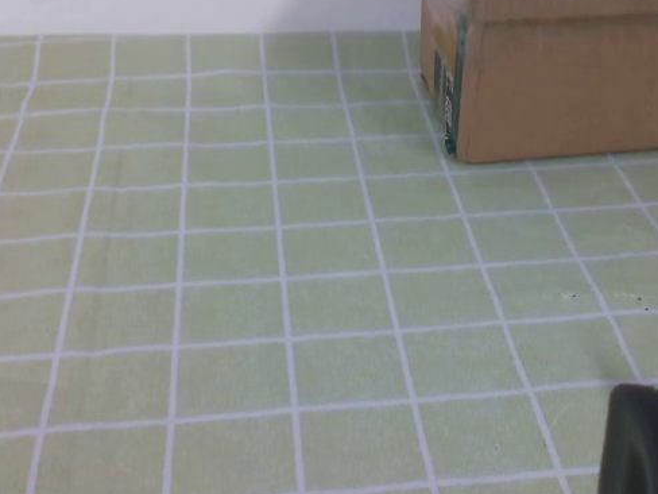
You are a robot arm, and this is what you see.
Camera distance of the spot at column 467, row 105 (m)? Answer in JSON.
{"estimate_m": 0.447}
Compared with the spot at column 115, row 308, is the spot at column 140, row 110 farther from the camera? Answer in JSON.
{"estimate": true}
please estimate depth for the spot at column 49, row 328
Give it in m. Answer in JSON.
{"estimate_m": 0.368}
